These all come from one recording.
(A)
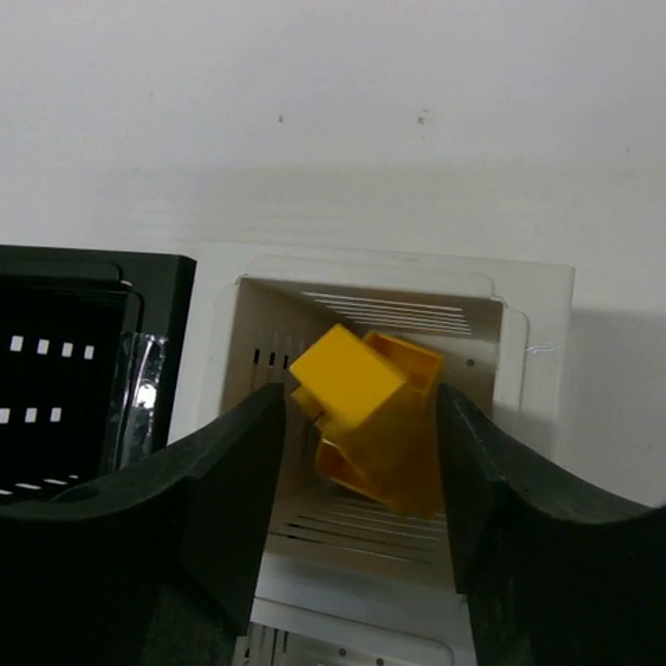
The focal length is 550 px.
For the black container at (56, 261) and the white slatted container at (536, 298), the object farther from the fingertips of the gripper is the black container.
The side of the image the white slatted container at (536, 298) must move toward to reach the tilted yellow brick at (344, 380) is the left.
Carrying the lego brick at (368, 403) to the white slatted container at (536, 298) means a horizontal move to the right in the frame.
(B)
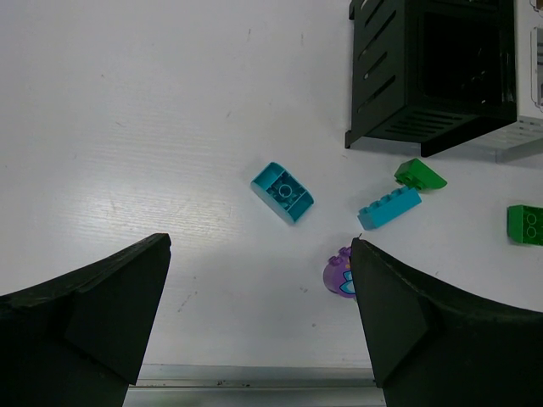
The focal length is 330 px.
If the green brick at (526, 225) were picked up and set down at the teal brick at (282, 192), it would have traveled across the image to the left.
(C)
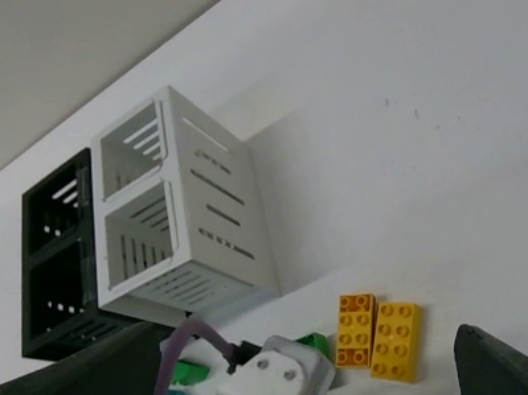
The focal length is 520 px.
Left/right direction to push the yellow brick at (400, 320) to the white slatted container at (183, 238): left.
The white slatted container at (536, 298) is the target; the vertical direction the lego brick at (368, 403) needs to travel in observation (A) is up.
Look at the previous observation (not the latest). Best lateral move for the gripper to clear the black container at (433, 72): left.
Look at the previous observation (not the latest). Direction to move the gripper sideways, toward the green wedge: right.
